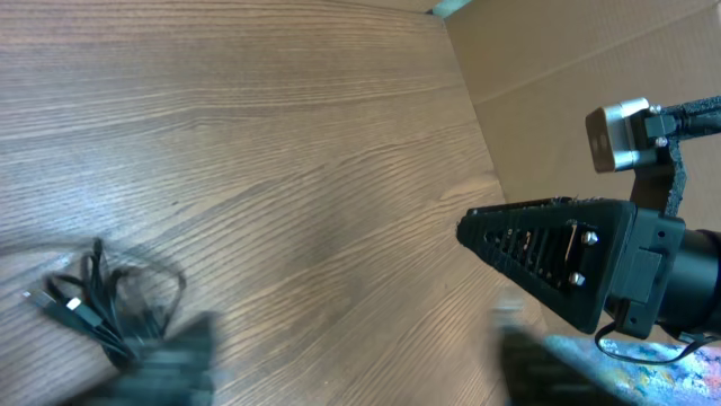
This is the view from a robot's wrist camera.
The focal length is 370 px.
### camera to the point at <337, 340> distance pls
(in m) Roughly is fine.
0.48 m

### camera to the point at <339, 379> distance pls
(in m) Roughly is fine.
0.47 m

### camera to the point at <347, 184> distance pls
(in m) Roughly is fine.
0.55 m

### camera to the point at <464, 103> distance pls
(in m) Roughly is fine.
0.84 m

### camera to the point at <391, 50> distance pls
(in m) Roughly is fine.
0.69 m

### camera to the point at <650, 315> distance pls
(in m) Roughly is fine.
0.18 m

